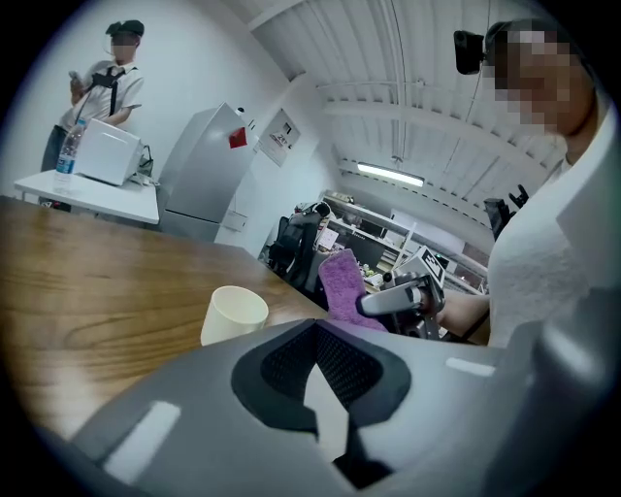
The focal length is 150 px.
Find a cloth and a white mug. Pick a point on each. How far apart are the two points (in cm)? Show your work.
Cloth: pixel (340, 273), depth ≈ 17.5 cm
White mug: pixel (227, 323), depth ≈ 15.3 cm
Difference across the image ≈ 15.1 cm
Depth difference = 17.5 - 15.3 = 2.2 cm
Straight-line distance = sqrt(difference across the image^2 + depth difference^2) = sqrt(15.1^2 + 2.2^2) = 15.3 cm
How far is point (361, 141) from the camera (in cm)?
237.4
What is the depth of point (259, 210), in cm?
197.5
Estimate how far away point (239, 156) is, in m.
1.054
